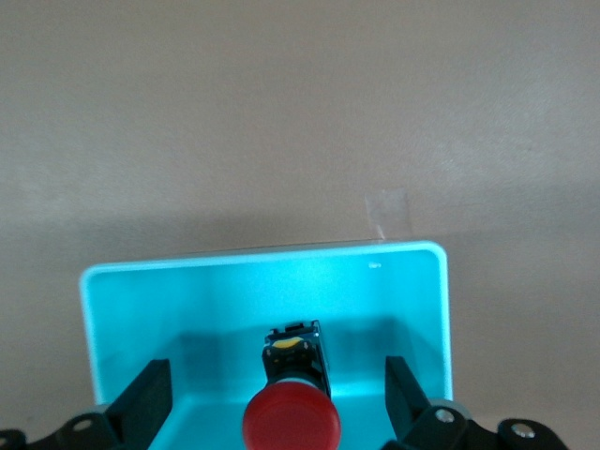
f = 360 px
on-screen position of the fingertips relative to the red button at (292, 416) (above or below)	Above.
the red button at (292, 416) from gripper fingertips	3.0 centimeters.
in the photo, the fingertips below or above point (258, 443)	Above.
